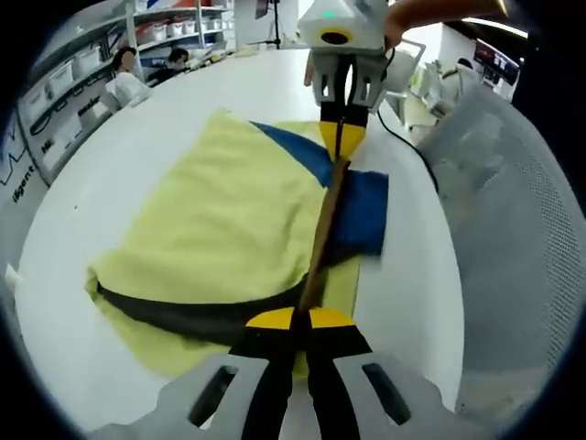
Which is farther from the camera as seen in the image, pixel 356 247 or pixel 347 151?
pixel 347 151

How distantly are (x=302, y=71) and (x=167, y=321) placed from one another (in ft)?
2.406

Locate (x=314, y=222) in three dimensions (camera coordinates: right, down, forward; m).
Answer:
(0.015, 0.002, 0.161)

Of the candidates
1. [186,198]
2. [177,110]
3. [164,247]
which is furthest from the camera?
[177,110]

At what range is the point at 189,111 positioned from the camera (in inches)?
13.25

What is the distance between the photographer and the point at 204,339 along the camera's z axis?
10.2 centimetres

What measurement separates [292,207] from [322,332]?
112 millimetres

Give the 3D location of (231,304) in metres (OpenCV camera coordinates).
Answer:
(-0.044, 0.058, 0.117)

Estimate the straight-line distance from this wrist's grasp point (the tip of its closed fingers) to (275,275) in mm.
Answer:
19

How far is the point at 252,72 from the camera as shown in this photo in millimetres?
540

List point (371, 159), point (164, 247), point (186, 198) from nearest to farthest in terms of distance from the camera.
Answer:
point (164, 247) < point (186, 198) < point (371, 159)

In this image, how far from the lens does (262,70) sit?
56.3cm

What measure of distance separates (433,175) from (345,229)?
0.585 ft

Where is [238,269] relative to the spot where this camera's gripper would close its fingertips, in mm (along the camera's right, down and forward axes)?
(-40, -14, 9)

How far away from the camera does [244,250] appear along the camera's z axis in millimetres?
143

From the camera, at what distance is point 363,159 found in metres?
0.219

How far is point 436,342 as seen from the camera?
0.101 meters

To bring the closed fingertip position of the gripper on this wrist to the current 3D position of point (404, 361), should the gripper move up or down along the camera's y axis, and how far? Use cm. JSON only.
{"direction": "down", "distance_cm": 5.2}

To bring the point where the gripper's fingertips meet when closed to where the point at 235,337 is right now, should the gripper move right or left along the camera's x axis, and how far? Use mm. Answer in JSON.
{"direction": "left", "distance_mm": 37}

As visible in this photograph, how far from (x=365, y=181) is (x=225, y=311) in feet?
0.552

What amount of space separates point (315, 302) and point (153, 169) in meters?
0.269

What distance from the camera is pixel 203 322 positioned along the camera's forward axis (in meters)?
0.104

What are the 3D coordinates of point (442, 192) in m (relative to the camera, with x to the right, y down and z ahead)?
(0.190, -0.034, 0.199)

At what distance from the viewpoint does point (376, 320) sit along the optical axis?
11.7 cm

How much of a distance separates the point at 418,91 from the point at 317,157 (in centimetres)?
338.3

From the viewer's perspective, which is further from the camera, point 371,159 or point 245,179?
point 371,159

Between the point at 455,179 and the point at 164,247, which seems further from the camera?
the point at 455,179
